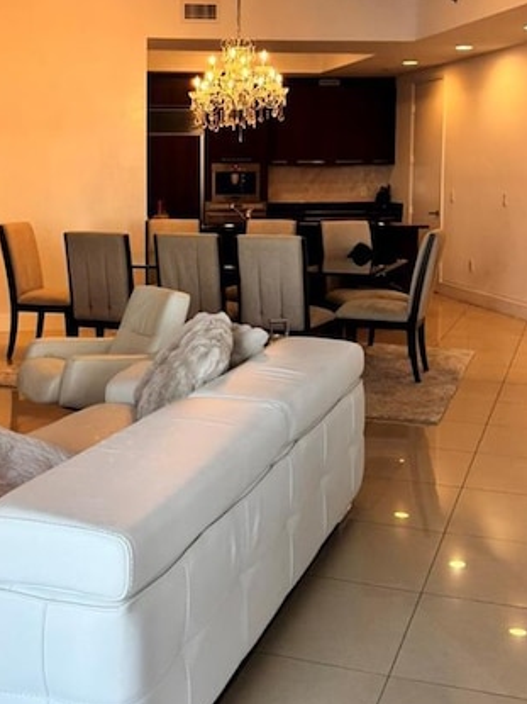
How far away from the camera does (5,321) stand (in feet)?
26.7

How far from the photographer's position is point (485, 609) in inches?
128

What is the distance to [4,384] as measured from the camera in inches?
246

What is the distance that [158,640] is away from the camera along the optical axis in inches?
79.8

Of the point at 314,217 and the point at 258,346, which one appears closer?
the point at 258,346

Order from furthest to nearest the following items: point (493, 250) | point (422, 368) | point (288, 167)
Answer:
point (288, 167)
point (493, 250)
point (422, 368)

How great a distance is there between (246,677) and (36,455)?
33.5 inches

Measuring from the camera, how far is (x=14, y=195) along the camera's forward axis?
796cm

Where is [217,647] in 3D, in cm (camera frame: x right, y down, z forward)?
(-11, 70, 239)

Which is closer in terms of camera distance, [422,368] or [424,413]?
[424,413]

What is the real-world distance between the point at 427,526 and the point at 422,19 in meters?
5.82

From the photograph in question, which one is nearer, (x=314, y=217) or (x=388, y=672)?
(x=388, y=672)

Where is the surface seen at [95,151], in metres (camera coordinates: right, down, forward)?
(-1.43, -1.71, 8.03)

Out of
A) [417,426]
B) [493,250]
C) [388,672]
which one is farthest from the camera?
[493,250]

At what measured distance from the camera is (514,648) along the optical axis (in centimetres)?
301

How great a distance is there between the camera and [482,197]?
33.6 ft

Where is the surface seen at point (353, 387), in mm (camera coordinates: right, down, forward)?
(335, 128, 3726)

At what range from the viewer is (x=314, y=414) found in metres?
3.15

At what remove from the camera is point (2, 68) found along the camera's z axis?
25.5 feet

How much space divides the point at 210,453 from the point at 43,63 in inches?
248

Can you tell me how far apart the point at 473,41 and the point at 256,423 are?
7.05m

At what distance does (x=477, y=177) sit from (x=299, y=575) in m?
7.89

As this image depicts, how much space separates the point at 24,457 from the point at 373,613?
48.3 inches
